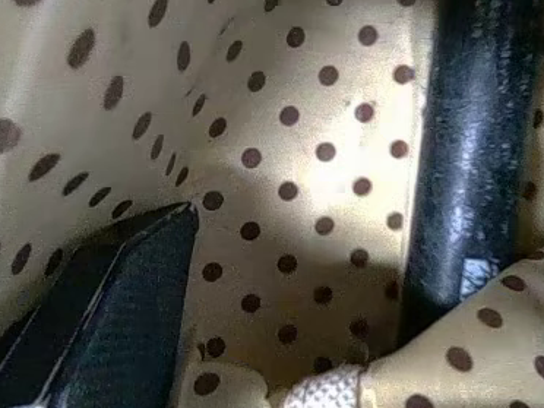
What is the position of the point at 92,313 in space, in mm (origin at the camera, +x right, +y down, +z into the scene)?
(-20, 12, 68)

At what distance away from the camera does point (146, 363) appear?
0.081 m

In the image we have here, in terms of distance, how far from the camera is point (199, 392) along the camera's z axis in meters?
0.095

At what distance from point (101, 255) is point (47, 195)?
1.1 centimetres

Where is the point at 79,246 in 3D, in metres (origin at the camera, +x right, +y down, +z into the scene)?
(-0.025, 0.006, 0.080)

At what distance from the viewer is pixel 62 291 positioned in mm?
72

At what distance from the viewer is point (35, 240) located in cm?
7.2

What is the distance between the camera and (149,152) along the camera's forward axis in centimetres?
9.0

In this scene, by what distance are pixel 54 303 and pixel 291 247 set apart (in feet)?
0.189

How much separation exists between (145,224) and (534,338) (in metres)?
0.070

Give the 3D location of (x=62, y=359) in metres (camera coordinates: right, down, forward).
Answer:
(-0.022, 0.016, 0.064)

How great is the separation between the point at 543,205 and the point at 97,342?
0.086m

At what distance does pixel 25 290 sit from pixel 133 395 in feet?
0.062

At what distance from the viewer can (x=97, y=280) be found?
7.3 cm

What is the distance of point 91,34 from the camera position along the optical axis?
0.205ft

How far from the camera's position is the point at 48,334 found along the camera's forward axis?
67 millimetres

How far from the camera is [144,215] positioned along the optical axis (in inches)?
3.51

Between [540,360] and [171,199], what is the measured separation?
6.9 centimetres
